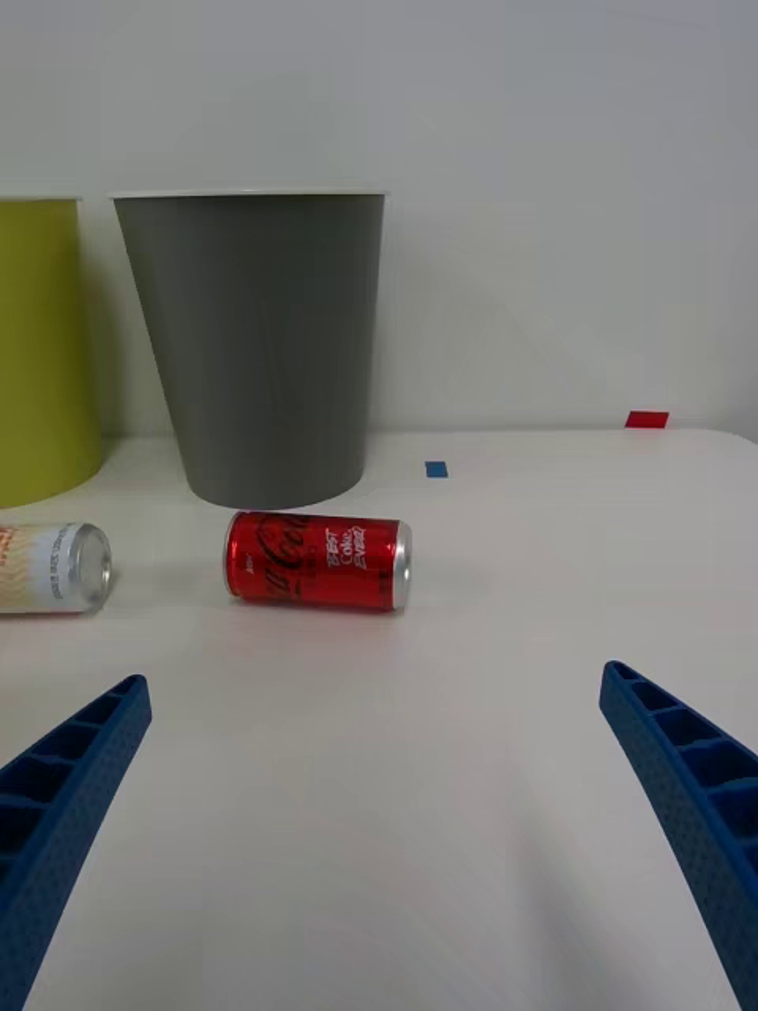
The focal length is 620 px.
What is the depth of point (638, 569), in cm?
41.4
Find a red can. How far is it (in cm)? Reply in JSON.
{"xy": [316, 561], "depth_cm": 34.9}
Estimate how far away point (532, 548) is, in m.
0.438
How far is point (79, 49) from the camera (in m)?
0.486
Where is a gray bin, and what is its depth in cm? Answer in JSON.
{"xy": [266, 340], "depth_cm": 42.7}
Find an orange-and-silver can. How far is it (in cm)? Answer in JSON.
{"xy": [54, 567], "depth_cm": 34.0}
